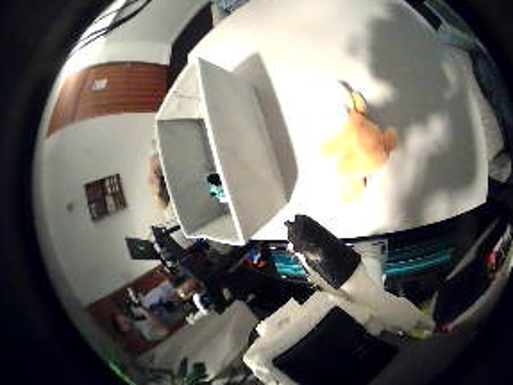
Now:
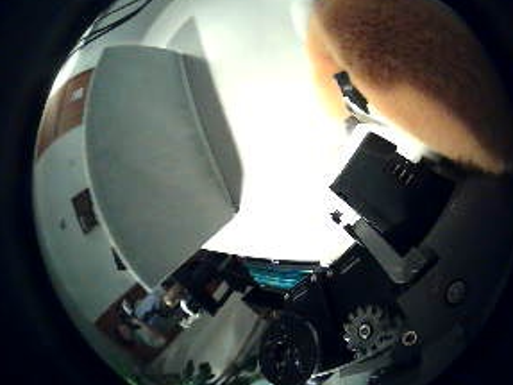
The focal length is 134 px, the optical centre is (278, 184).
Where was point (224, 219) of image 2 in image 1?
[282, 205]
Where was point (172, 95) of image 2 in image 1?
[254, 119]
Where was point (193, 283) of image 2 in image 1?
[210, 278]
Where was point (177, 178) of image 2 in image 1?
[263, 174]
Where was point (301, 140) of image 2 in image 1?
[337, 160]
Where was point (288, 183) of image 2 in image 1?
[327, 184]
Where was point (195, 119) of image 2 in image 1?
[267, 138]
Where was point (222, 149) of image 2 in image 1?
[284, 160]
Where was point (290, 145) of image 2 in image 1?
[330, 163]
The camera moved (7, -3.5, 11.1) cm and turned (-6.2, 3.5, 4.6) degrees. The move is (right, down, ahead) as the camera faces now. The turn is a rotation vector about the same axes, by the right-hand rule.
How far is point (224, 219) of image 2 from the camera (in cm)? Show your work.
Match in image 1: (282, 205)
Lens distortion: small
Without the rotation = (282, 205) rotated by (6.2, -3.5, -4.6) degrees = (275, 190)
Disparity in x = 275 - 224 = 51 px
Pixels from centre = 275 - 278 = -3 px
Depth = (focal length * move right - pixels from centre * move ahead) / disparity = (134 * 7 - (-3) * 11.1) / 51 = (938 - (-33.3)) / 51 = 971.3 / 51 = 19.0 cm
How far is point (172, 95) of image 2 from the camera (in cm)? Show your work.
Match in image 1: (254, 119)
Lens distortion: too large to triangulate
Depth: about 13.1 cm
